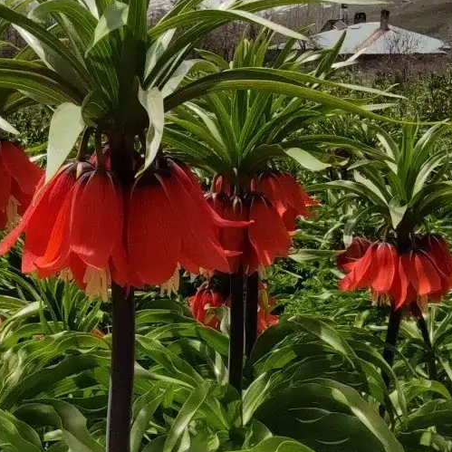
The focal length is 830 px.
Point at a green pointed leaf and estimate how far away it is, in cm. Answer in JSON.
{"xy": [62, 136], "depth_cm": 43.3}
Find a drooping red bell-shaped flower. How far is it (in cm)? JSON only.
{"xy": [119, 227], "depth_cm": 49.1}
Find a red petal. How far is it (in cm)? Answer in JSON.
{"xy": [152, 233], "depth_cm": 49.3}
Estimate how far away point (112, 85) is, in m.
0.496
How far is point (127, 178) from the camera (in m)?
0.505
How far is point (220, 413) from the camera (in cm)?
73.4
